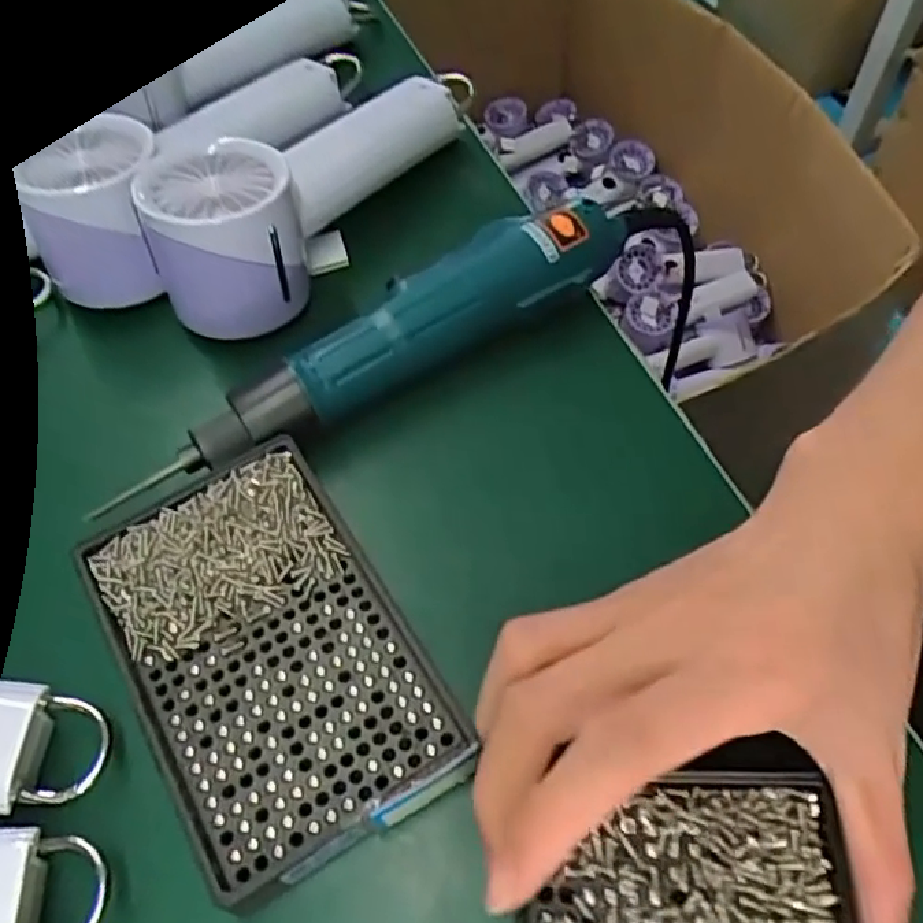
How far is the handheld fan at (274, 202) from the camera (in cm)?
37.0
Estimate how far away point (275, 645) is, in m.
0.271
